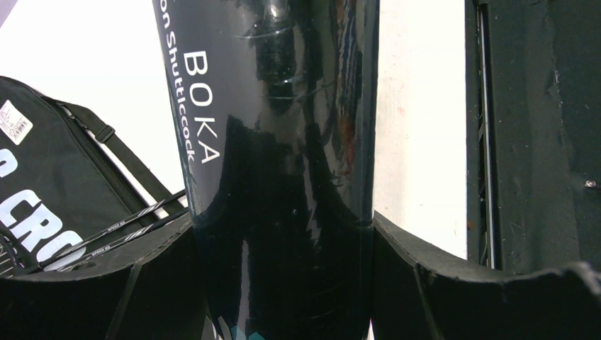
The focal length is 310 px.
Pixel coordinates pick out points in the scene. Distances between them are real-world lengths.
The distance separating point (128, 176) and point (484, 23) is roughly 18.4 inches.
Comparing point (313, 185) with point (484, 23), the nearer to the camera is point (313, 185).
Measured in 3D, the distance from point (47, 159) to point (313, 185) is 16.9 inches.
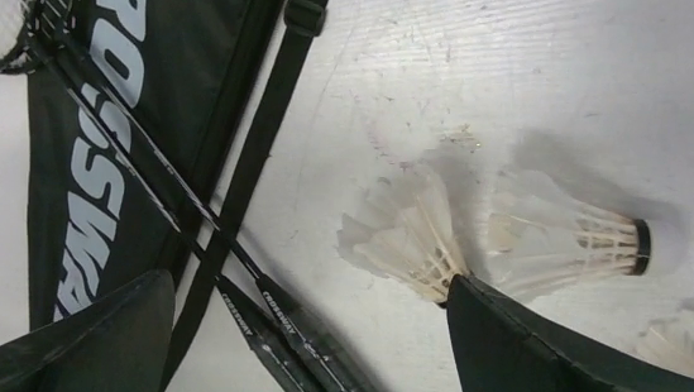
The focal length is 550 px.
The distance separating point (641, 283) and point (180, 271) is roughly 11.3 inches.
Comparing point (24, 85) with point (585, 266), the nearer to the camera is point (585, 266).
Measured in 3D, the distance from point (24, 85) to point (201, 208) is 7.3 inches.
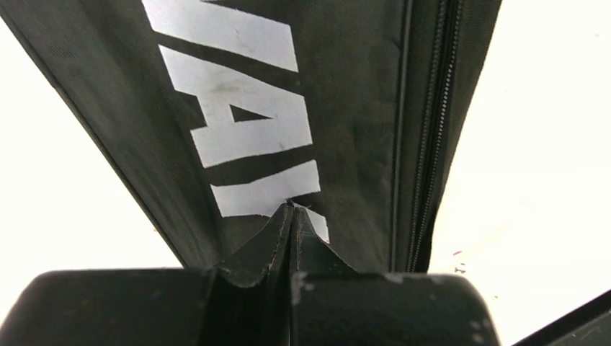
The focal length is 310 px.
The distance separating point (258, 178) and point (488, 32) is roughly 4.3 inches.
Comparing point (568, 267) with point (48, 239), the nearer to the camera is point (48, 239).
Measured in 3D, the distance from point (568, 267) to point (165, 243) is 9.6 inches.
